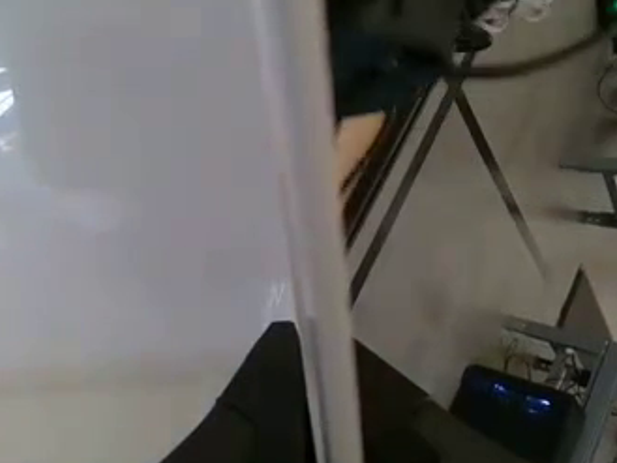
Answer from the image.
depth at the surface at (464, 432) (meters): 0.07
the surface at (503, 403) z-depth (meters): 3.60
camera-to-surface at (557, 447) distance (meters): 3.42
